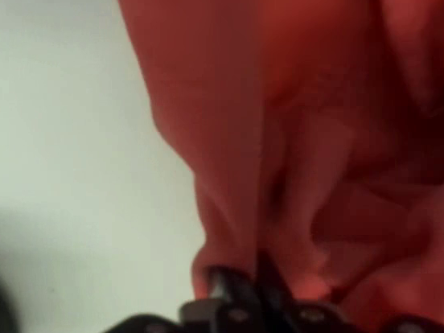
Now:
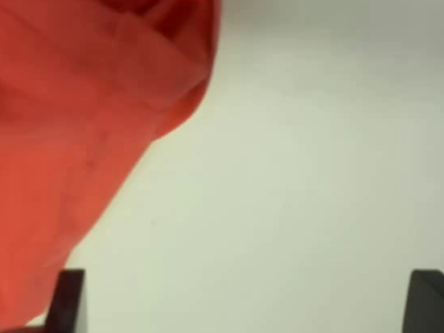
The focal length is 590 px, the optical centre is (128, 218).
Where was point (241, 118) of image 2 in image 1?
out of view
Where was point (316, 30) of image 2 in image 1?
out of view
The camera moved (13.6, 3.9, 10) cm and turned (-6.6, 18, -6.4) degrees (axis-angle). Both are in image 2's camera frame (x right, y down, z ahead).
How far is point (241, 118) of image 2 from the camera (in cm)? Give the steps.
Match in image 1: out of view, so can't triangulate
Depth by eye ≈ 24.2 cm
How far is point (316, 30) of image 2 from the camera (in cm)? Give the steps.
Match in image 1: out of view, so can't triangulate
Depth by eye ≈ 22.5 cm
